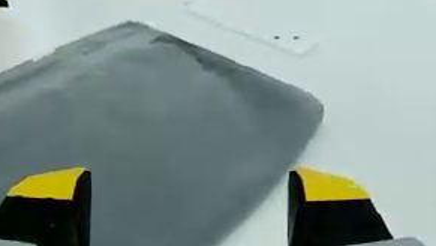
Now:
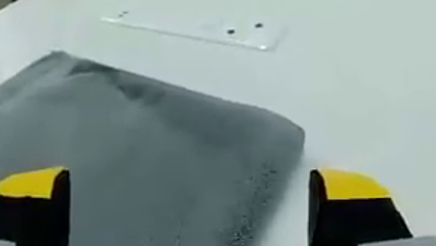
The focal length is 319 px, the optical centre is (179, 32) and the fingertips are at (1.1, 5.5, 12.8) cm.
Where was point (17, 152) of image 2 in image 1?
[106, 98]
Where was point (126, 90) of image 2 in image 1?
[203, 63]
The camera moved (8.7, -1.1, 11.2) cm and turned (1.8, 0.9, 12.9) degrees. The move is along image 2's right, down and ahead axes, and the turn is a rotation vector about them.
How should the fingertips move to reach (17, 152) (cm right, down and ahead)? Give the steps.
In image 1: (106, 98)
Lens distortion: too large to triangulate
Depth ≈ 25.8 cm
Right of the camera ≈ -15.4 cm
Down from the camera ≈ 11.4 cm
From the fingertips = (right, down, depth) - fingertips = (-15.4, 11.4, 25.8) - (1.1, 5.5, 12.8) = (-16.5, 5.9, 13.0) cm
If I closed now, would that point be between the fingertips? no
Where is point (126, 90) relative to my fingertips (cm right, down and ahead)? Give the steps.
In image 1: (203, 63)
Lens distortion: small
With the camera's turn undone = (203, 63) rotated by (-1.8, -0.9, -12.9) degrees = (206, 67)
Parallax in x = 206 - 126 = 80 px
Pixels from centre = 206 - 179 = 27 px
Depth = (focal length · move right - pixels from centre · move ahead) / parallax = (319 · 8.7 - 27 · 11.2) / 80 = (2775.3 - 302.4) / 80 = 2472.9 / 80 = 30.9 cm
Right of the camera ≈ -5.3 cm
Down from the camera ≈ 5.8 cm
From the fingertips = (right, down, depth) - fingertips = (-5.3, 5.8, 30.9) - (1.1, 5.5, 12.8) = (-6.4, 0.3, 18.1) cm
If I closed now, would that point be between the fingertips? no
